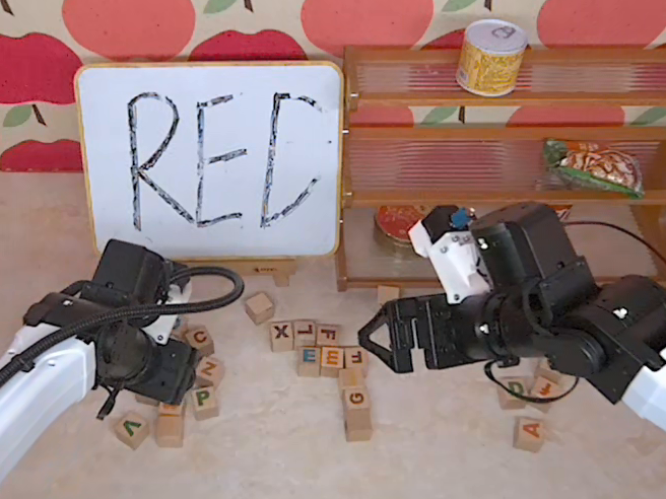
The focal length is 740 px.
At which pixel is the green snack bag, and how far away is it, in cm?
(598, 163), 95.5 cm
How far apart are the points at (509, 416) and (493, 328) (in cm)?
37.9
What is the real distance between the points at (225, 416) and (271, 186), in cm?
31.2
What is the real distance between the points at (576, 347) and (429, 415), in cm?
46.1
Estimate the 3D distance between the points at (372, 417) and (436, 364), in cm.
32.6
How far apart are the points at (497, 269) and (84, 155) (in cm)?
60.3
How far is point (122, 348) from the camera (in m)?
0.65
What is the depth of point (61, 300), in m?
0.64
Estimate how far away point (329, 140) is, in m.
0.99
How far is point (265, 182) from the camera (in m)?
1.01
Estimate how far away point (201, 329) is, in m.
1.02
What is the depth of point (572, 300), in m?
0.57
